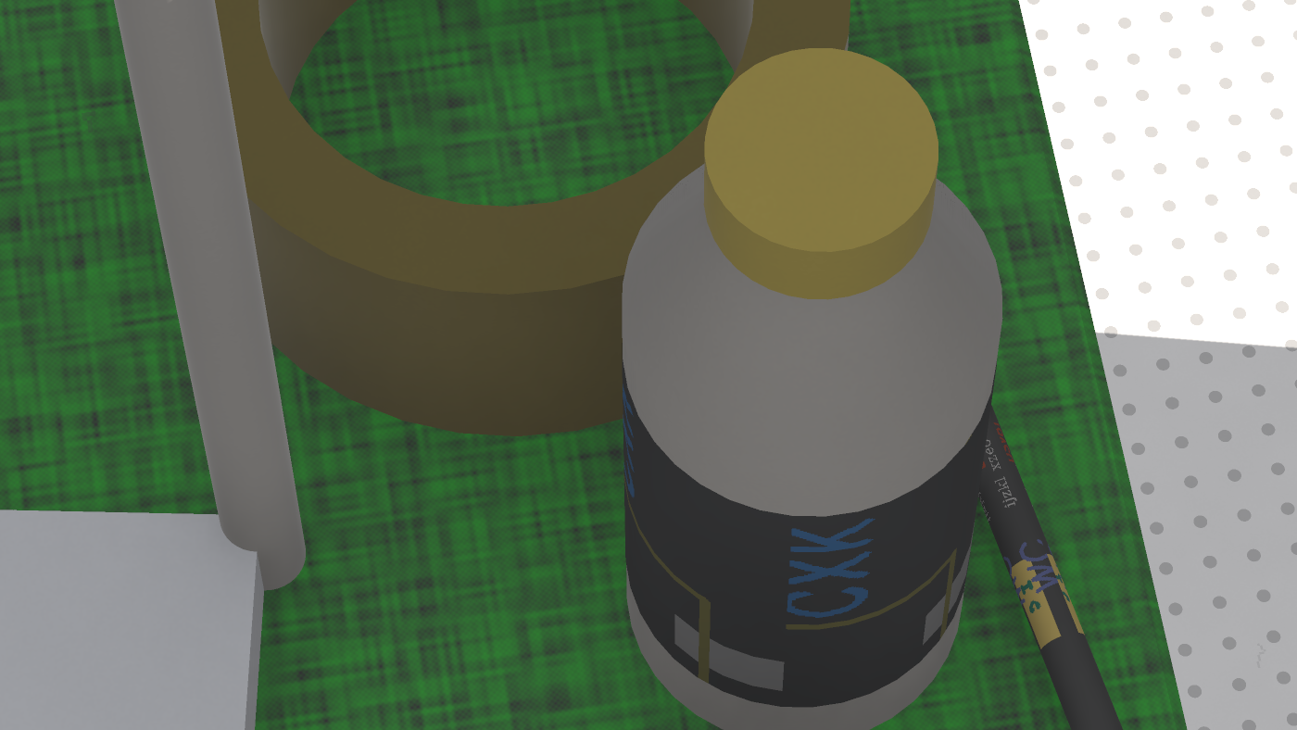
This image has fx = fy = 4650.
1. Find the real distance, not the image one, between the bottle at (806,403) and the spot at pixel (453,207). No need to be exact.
Roughly 10 cm.
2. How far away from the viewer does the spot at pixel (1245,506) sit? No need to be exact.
Roughly 149 cm.
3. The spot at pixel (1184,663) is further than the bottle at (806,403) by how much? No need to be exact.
Roughly 86 cm.
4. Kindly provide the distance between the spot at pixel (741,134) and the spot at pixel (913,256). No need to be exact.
Roughly 3 cm.
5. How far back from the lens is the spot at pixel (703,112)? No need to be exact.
Roughly 76 cm.
